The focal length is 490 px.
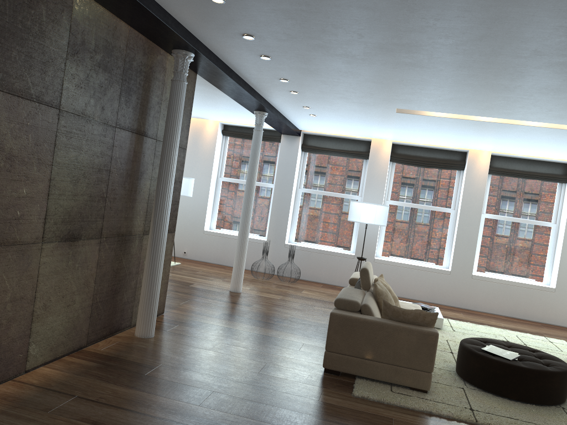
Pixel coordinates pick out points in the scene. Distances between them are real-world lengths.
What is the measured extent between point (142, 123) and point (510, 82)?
357 cm

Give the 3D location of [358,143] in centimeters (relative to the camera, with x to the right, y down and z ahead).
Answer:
(154, -141, 1006)

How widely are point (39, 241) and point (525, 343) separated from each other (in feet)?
21.3

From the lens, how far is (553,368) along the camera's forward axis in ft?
15.4

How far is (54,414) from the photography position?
3167 mm

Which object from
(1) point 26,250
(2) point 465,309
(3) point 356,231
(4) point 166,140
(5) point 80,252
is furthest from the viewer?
(3) point 356,231

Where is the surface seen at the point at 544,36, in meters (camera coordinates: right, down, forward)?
(1.86, -1.25, 3.50)

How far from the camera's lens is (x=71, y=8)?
3.61 meters

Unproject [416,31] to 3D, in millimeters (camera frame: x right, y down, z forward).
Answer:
(1015, -1384, 3760)

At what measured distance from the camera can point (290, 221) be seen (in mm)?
10341

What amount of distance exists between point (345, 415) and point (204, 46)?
3.66 m

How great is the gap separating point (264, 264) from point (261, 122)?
3.50m

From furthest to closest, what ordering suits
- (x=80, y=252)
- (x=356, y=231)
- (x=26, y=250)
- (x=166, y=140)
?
(x=356, y=231), (x=166, y=140), (x=80, y=252), (x=26, y=250)

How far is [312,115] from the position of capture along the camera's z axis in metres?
8.00

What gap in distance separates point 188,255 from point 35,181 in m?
7.16

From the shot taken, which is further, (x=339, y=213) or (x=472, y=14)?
(x=339, y=213)

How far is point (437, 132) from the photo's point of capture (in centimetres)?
791

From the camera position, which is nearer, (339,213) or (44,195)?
(44,195)

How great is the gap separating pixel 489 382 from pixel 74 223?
4.04 m

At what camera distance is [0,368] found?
3.45 meters

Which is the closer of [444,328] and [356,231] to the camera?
[444,328]

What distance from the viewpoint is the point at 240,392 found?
393 cm

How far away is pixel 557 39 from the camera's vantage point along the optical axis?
11.5 ft
